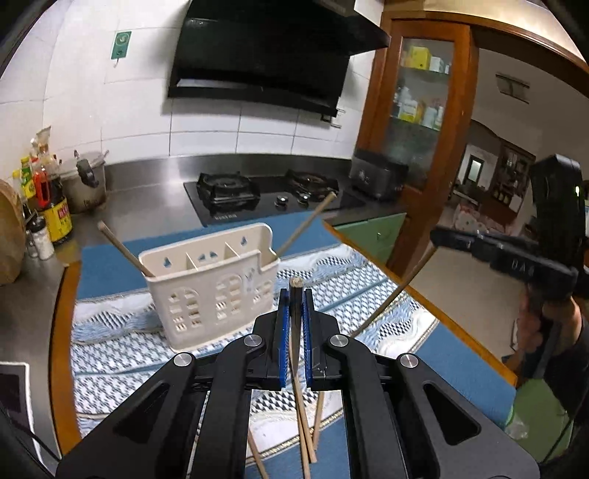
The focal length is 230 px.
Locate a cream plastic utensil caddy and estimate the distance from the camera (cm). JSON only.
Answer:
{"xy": [210, 291], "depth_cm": 25.7}

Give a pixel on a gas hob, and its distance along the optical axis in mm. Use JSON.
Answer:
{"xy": [258, 195], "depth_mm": 862}

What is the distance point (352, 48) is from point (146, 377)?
4.707 feet

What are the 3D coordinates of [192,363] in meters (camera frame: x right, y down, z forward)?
(-0.035, 0.042, 0.062)

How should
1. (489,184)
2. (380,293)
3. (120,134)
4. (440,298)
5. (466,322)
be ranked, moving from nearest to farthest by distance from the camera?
(380,293)
(120,134)
(466,322)
(440,298)
(489,184)

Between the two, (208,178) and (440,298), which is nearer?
(208,178)

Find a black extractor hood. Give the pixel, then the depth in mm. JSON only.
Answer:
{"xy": [265, 55], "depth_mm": 758}

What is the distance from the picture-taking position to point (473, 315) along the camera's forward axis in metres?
1.571

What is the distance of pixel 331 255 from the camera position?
566 mm

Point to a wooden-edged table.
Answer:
(61,332)

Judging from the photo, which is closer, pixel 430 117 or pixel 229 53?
pixel 229 53

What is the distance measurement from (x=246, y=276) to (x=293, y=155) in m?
1.044

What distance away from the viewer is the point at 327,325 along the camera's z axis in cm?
9.1

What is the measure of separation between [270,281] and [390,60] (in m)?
1.568

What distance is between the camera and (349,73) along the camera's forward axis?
1.107 meters

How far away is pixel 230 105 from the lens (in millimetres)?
885

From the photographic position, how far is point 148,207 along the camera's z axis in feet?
2.172

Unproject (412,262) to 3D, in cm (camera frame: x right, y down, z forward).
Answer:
(76.3, 16.0, 135.9)

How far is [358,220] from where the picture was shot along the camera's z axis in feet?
3.156

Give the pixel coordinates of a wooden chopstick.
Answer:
(295, 284)

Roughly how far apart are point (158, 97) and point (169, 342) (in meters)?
0.928

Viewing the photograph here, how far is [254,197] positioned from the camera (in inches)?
33.30
